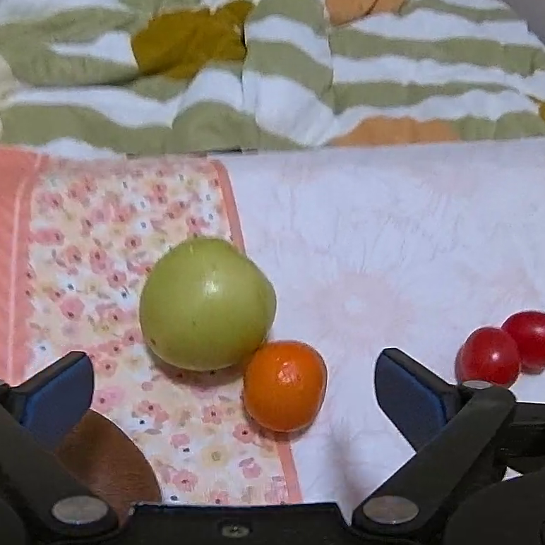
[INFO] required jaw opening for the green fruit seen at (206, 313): 52 millimetres
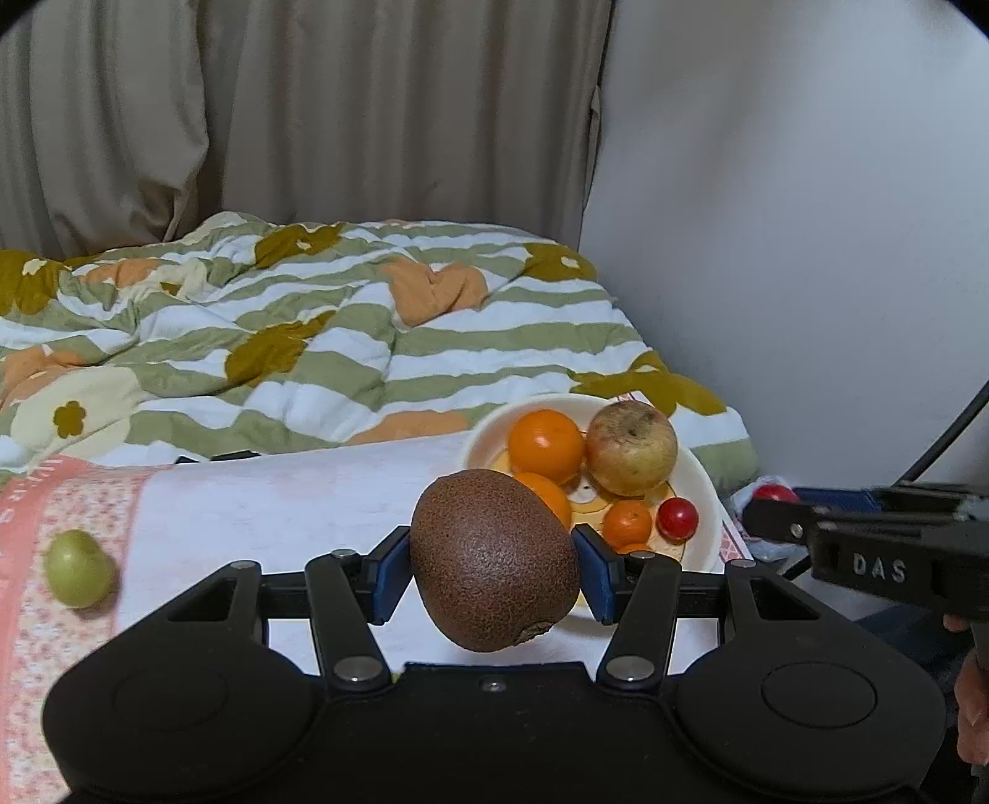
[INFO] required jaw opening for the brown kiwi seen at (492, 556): 47 millimetres
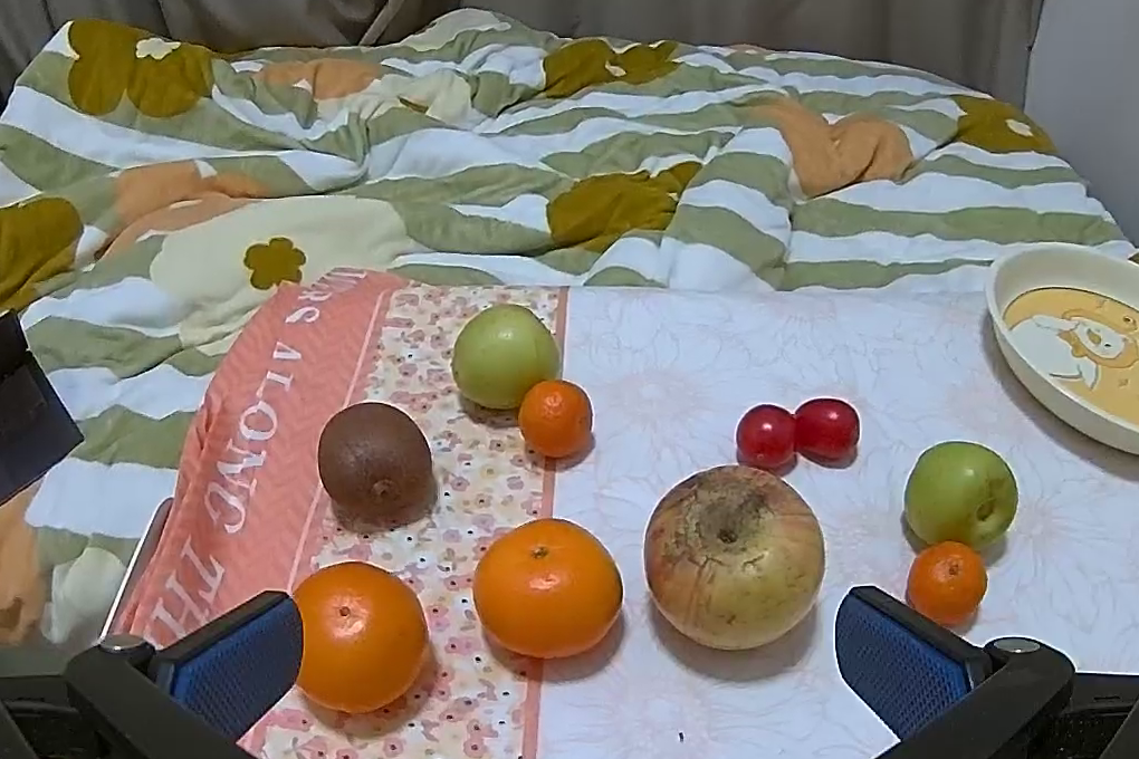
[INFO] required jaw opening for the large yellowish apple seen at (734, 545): 68 millimetres
